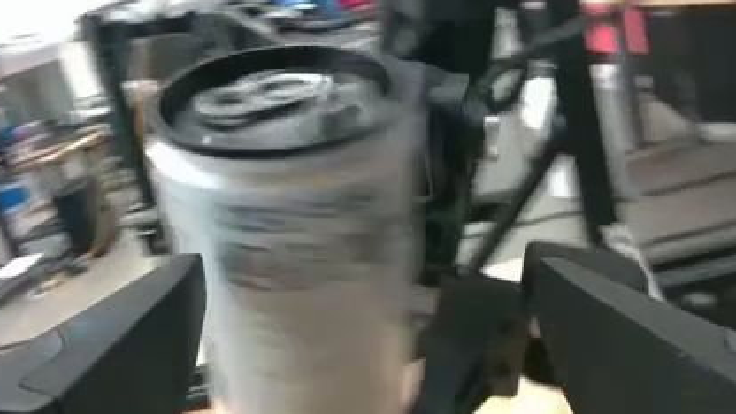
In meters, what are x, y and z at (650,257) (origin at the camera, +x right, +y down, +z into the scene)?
(0.350, 0.062, 0.751)

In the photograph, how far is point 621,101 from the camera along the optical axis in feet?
11.54

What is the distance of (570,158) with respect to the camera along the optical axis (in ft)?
2.14

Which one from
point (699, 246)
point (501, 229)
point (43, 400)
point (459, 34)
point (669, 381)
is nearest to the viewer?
point (43, 400)

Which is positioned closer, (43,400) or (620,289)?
(43,400)

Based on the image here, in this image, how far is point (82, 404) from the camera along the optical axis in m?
0.06

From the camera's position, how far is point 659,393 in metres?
0.08

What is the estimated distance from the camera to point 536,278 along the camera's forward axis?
0.11 m

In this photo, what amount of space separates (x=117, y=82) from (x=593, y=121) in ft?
2.82

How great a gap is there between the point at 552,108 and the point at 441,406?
0.52m

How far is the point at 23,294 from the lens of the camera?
3628 millimetres

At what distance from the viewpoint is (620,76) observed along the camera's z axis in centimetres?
349.3

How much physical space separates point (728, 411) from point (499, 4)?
202mm

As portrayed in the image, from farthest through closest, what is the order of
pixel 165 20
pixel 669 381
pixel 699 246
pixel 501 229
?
pixel 165 20
pixel 699 246
pixel 501 229
pixel 669 381

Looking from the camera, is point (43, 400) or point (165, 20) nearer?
point (43, 400)

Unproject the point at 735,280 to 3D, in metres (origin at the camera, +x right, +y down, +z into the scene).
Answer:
(0.418, 0.083, 0.696)

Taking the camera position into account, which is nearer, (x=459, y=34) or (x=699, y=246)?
(x=459, y=34)

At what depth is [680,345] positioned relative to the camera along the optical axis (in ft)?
0.24

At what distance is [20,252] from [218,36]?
14.489ft

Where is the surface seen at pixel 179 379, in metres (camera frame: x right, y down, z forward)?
(-0.031, 0.028, 0.091)

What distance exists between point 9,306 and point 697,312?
384.9 centimetres

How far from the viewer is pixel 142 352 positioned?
7.6 centimetres
